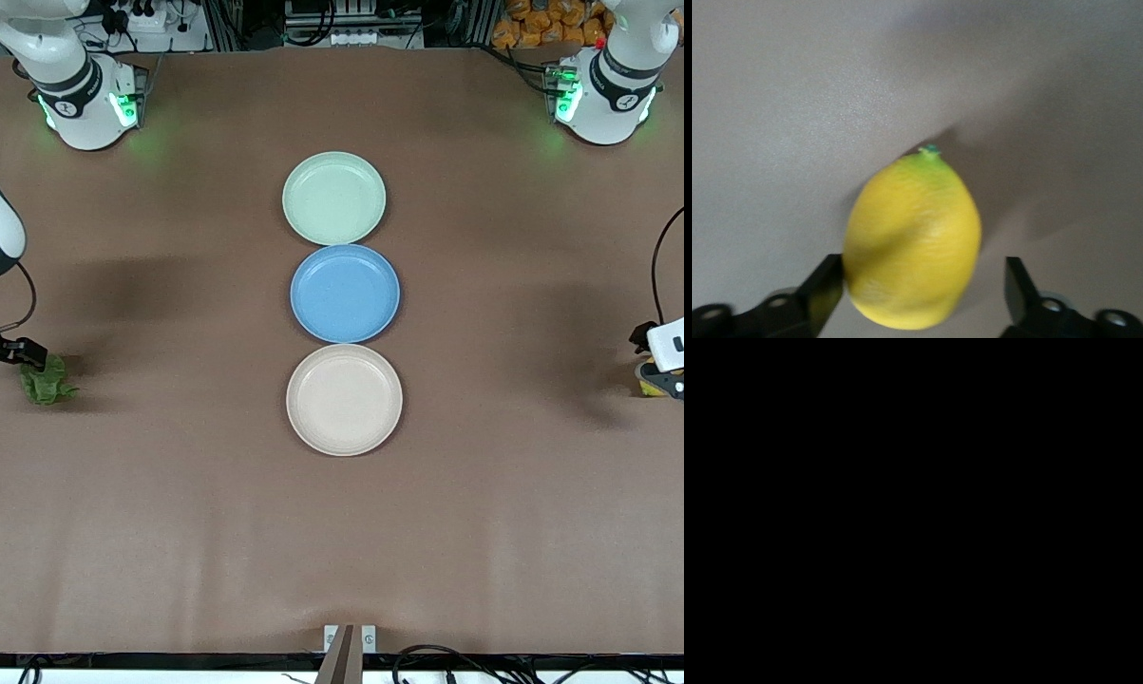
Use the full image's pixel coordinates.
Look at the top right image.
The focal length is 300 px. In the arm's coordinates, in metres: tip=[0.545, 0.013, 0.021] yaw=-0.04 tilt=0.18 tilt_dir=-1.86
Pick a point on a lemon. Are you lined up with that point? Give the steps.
Lemon: at (913, 241)
Where the gripper would land: (924, 273)
Error right in the image ≈ 0.001 m
Error up in the image ≈ 0.036 m
Image right, in the arm's axes = (cos(yaw), sin(yaw)) = (cos(-0.04), sin(-0.04)) = (0.999, -0.040)
Image up, in the arm's axes = (-sin(yaw), cos(yaw)) = (0.040, 0.999)
Move = error right × image right + error up × image up = 0.001 × (0.999, -0.040) + 0.036 × (0.040, 0.999) = (0.002, 0.036) m
New position = tip + move = (0.545, 0.013) + (0.002, 0.036) = (0.547, 0.049) m
Length of the move = √(0.002² + 0.036²) = 0.036 m
Lined up (within 0.02 m)? 0.036 ≥ 0.02, so no
